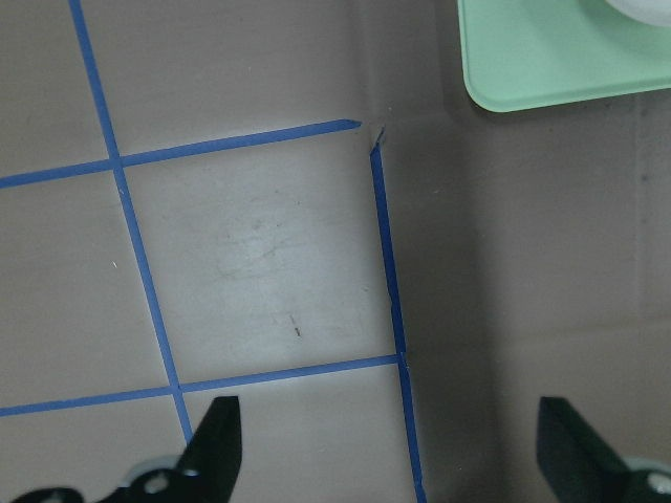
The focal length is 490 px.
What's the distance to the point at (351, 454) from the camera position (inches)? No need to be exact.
Looks like 22 in.
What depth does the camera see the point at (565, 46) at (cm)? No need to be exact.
Roughly 44 cm from the viewpoint.
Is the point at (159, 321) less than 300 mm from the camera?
No
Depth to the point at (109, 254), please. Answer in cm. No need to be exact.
I'd estimate 50 cm.
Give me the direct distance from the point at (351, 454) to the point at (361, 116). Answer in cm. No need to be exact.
Close to 37 cm.
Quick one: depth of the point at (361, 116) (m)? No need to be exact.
Close to 0.46 m.
